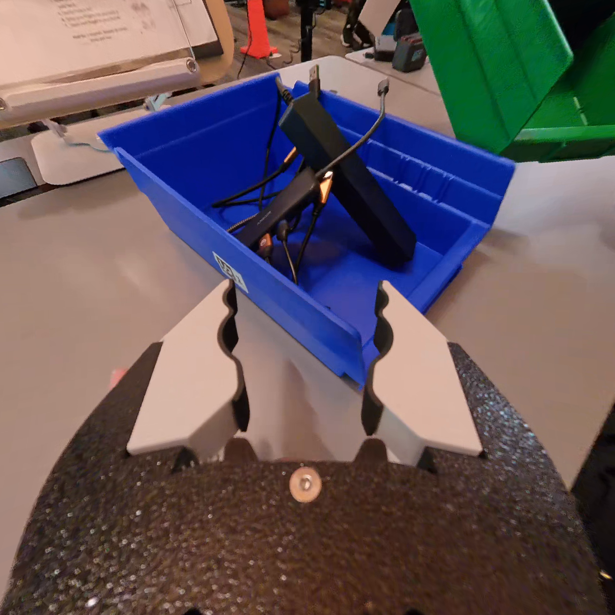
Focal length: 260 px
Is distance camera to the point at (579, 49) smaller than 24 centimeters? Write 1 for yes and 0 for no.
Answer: 0
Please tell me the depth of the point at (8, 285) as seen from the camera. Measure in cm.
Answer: Roughly 25.8 centimeters.
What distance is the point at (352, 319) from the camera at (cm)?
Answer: The camera is 24.5 centimeters from the point at (352, 319).
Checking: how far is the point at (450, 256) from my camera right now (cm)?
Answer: The point at (450, 256) sits about 22.5 centimeters away.
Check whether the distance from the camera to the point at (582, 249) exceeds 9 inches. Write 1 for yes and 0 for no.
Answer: 1
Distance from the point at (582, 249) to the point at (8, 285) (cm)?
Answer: I get 62.4 centimeters.
